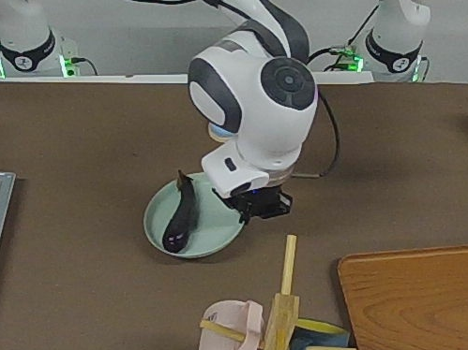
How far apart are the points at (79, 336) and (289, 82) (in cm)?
52.5
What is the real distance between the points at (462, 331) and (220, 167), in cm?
48.7
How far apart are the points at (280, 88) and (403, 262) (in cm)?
47.8
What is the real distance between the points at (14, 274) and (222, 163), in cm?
43.3
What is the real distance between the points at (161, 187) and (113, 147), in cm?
14.2
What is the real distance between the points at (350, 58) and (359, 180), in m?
0.454
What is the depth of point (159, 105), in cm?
120.9
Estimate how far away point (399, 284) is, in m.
0.965
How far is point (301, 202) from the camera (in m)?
1.070
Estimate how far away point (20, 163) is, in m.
1.111
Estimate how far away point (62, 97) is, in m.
1.215
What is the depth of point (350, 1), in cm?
181.9
